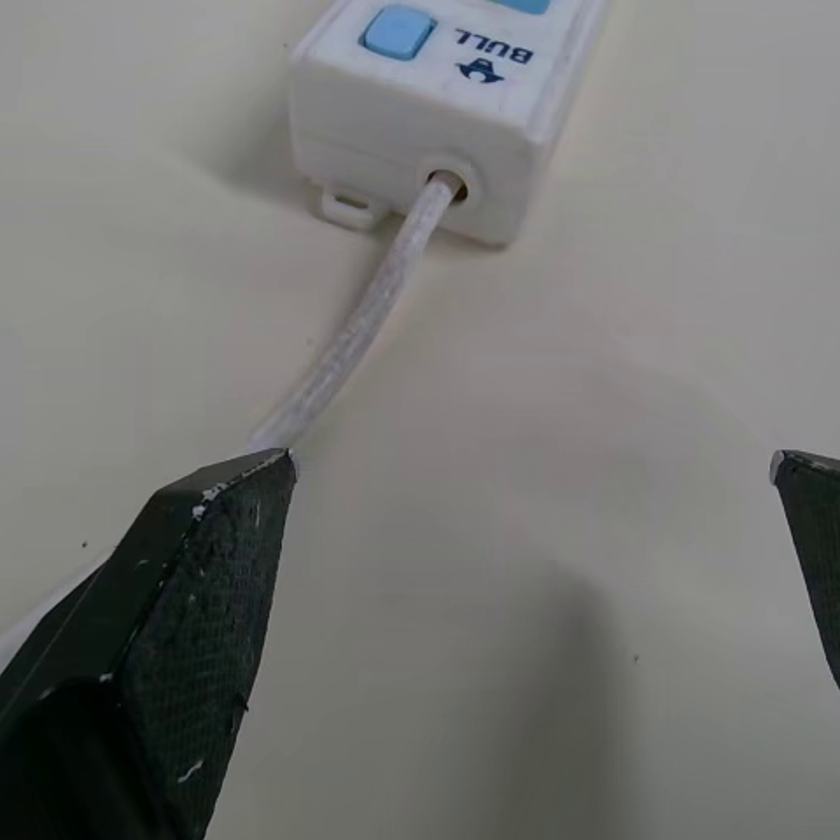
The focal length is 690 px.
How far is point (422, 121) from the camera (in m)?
0.143
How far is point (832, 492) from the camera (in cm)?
8.7
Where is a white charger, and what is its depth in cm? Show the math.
Position in the image: (410, 91)
Edge pixels: (291, 122), (562, 122)
Apparent span = 562 − 291 = 271 px
Physical span ≈ 5.9 cm
Depth = focal length × physical span ÷ apparent span = 690 × 5.9 ÷ 271 = 15.0 cm
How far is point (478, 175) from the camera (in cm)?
15.0
